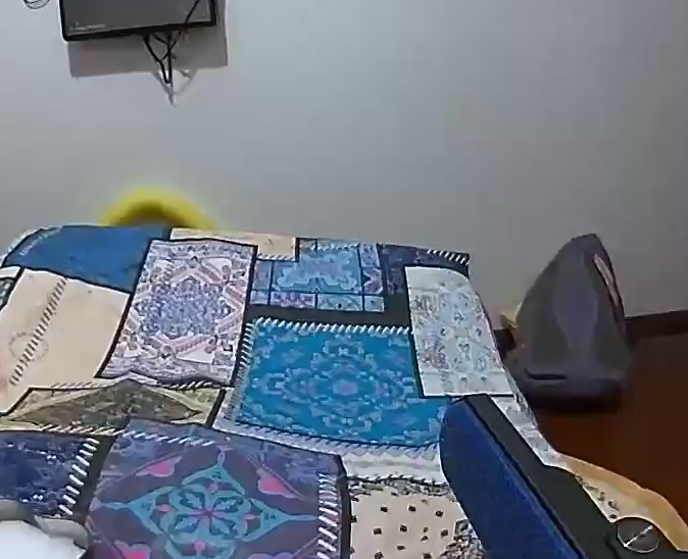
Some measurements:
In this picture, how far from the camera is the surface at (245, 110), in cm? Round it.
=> 157 centimetres
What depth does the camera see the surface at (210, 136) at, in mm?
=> 1590 millimetres
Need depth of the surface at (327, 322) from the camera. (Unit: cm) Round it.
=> 88 centimetres
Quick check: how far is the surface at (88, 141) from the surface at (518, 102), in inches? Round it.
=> 46 inches
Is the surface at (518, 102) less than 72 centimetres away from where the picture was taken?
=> no
